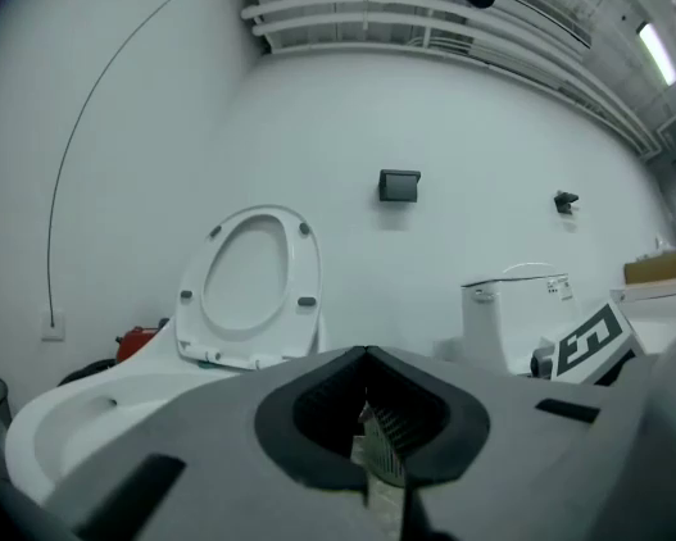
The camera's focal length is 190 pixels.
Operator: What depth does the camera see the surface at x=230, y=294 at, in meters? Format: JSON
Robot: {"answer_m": 0.466}
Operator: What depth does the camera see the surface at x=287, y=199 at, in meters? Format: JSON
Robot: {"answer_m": 0.881}
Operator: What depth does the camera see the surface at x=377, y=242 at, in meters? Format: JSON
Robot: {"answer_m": 0.805}
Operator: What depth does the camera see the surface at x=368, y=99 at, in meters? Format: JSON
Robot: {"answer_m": 0.942}
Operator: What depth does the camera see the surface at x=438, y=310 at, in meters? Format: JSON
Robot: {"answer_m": 0.728}
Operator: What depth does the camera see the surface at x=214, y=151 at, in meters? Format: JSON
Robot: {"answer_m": 0.993}
